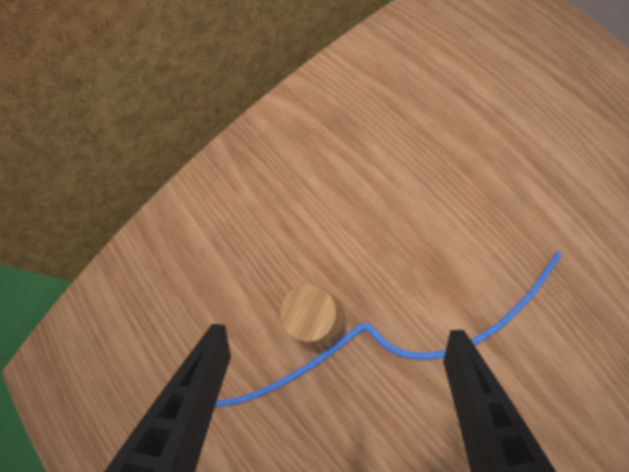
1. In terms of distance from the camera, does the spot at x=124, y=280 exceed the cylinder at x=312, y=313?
Yes.
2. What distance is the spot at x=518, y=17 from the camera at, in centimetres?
~41.6 centimetres.
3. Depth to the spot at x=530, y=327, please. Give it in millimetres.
~335 millimetres.
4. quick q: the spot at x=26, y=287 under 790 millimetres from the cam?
No.
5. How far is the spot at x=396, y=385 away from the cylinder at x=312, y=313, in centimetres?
~11.0 centimetres.
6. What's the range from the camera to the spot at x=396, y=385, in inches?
~13.9 inches.
